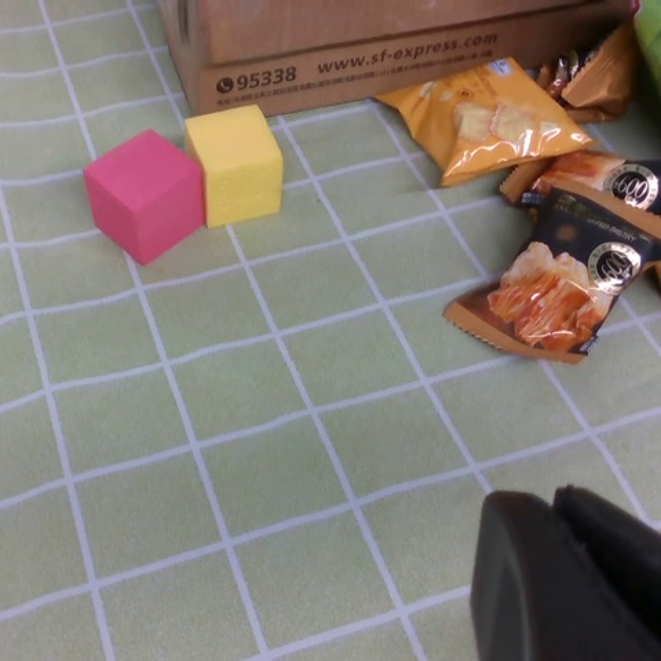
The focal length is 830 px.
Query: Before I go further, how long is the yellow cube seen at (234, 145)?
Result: 4.9 centimetres
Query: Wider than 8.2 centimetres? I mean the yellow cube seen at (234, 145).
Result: nope
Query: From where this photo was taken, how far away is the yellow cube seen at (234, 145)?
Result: 37.2 centimetres
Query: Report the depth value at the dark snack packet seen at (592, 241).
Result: 34.7 centimetres
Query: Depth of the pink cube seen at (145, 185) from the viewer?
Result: 35.8 centimetres
